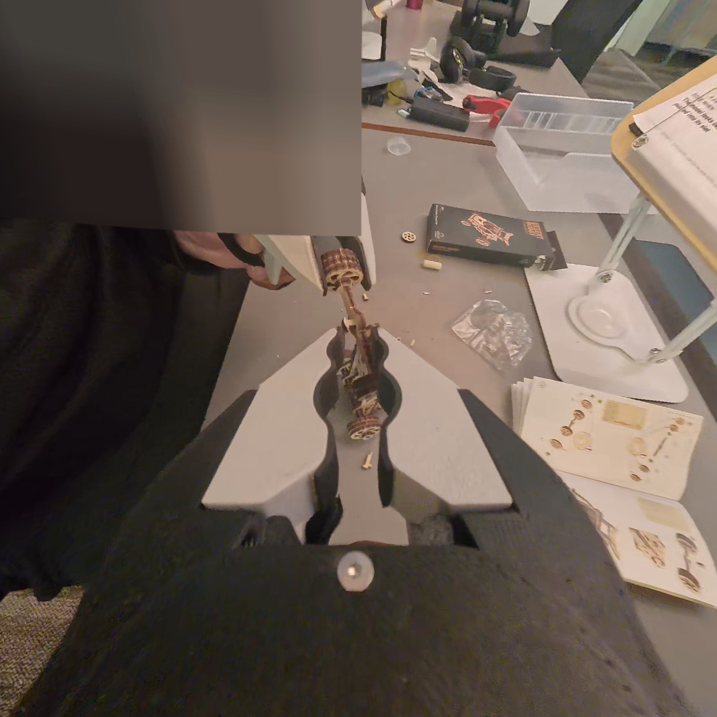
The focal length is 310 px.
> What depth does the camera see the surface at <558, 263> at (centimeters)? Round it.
45 cm
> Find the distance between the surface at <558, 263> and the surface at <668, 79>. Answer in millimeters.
4878 mm
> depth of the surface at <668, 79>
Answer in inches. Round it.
126 in
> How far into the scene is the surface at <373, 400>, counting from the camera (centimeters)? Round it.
29 cm
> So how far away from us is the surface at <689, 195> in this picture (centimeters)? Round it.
27 cm
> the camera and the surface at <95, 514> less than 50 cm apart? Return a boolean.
true
